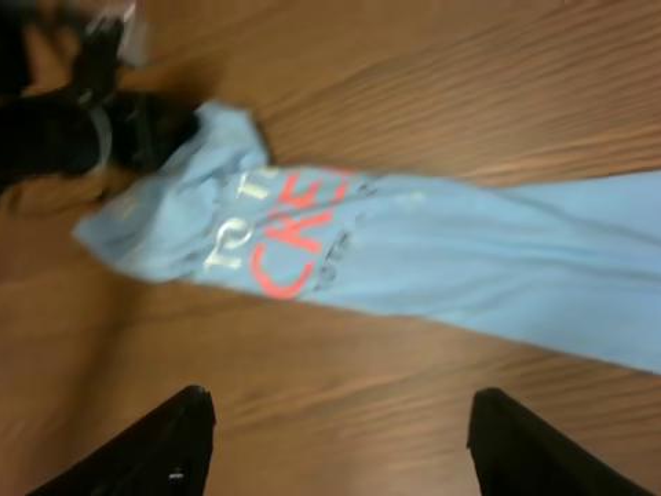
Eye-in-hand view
**Who is nearer to the camera, the surface at (x=357, y=126) or the surface at (x=635, y=143)?**
The surface at (x=635, y=143).

**Is the surface at (x=372, y=145) at less than 0.25 m from the camera?**
Nope.

**Quick one: depth of the surface at (x=196, y=441)?**
Approximately 0.087 m.

